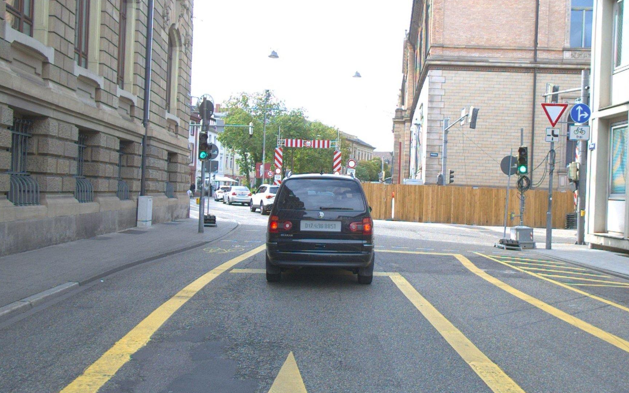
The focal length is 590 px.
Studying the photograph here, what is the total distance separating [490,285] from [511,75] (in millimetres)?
30550

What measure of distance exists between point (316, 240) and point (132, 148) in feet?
40.2

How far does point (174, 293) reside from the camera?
336 inches

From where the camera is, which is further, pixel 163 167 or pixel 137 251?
pixel 163 167

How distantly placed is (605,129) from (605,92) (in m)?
1.11

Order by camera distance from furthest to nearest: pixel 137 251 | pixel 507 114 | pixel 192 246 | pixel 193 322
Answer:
pixel 507 114 > pixel 192 246 > pixel 137 251 > pixel 193 322

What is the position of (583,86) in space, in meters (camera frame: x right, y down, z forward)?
(9.66, -3.78, 20.98)

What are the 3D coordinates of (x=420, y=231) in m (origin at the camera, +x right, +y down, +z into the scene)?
(4.45, 1.39, 24.78)

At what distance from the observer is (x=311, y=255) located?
867 centimetres

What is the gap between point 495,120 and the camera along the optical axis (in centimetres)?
3764

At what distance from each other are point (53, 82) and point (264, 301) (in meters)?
8.05

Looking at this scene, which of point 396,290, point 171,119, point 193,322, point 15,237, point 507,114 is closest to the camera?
point 193,322

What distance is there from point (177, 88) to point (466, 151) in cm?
2013

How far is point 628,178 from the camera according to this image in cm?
1649

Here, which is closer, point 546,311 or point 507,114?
point 546,311

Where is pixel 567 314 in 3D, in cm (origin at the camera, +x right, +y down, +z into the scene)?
(330, 147, 767)

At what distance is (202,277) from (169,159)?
52.3ft

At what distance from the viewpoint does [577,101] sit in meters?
22.0

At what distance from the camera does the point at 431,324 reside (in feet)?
22.2

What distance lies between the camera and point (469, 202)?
32753 mm

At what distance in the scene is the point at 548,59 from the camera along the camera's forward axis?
123 feet

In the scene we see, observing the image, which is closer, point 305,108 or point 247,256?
point 247,256

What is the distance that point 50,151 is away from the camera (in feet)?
42.0
